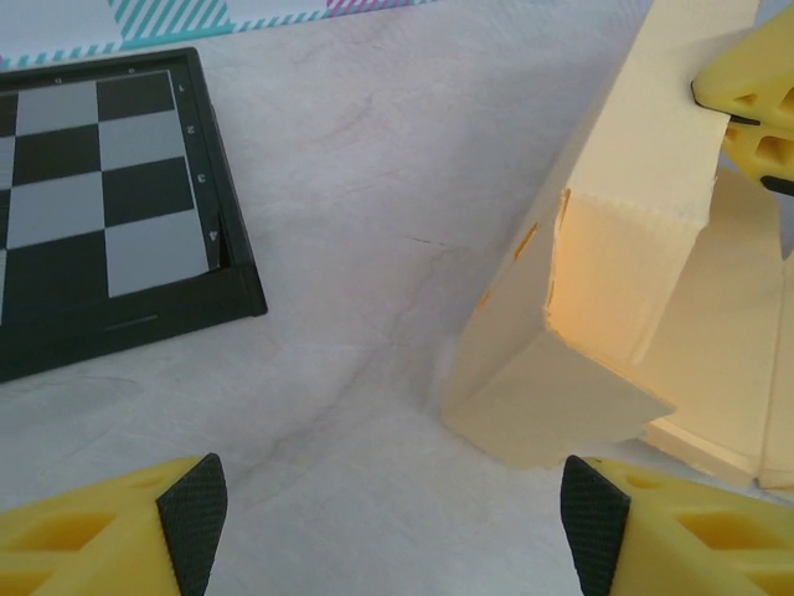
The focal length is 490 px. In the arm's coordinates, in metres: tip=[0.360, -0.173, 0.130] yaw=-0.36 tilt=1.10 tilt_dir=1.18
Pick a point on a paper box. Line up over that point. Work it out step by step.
Paper box: pixel (635, 313)
Going straight down, the gripper lands at: (376, 572)
Gap right in the picture ~ 0.076 m
Gap up in the picture ~ 0.057 m
Picture right, in the arm's axes = (cos(yaw), sin(yaw)) = (cos(-0.36), sin(-0.36)) = (0.936, -0.352)
Picture up, in the arm's axes = (-sin(yaw), cos(yaw)) = (0.352, 0.936)
Move = gap right * picture right + gap up * picture up = 0.076 * (0.936, -0.352) + 0.057 * (0.352, 0.936) = (0.091, 0.027) m
Goal = tip + move = (0.360, -0.173) + (0.091, 0.027) = (0.451, -0.146) m
Distance to move = sqrt(0.091**2 + 0.027**2) = 0.095 m
Lined up before the move (within 0.02 m)? 0.095 >= 0.02, so no
